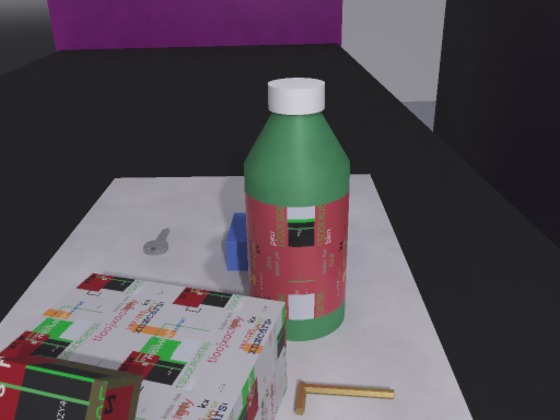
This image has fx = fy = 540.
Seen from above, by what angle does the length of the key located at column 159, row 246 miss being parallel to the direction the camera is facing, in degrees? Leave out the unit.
8
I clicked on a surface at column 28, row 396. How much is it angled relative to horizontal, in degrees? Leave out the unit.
55
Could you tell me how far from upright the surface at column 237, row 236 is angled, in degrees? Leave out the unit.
89
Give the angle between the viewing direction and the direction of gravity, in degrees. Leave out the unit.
66
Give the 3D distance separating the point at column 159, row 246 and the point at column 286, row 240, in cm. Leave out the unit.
16
